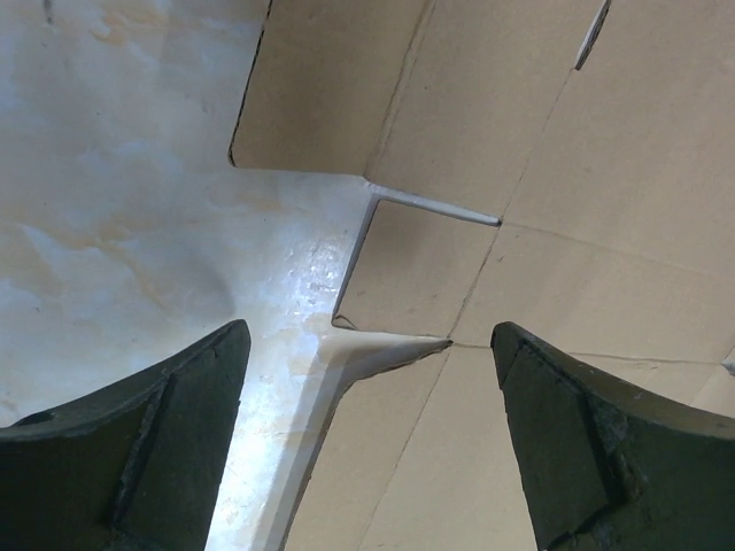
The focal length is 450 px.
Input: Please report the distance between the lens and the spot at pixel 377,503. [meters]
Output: The depth is 0.243 m.
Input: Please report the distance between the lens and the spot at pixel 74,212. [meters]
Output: The depth is 0.123 m.
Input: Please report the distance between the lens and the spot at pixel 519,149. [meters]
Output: The depth is 0.171 m.
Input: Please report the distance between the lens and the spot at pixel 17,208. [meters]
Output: The depth is 0.118 m.
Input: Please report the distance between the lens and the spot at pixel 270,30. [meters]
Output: The depth is 0.121 m.
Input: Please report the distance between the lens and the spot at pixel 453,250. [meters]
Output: The depth is 0.182 m.
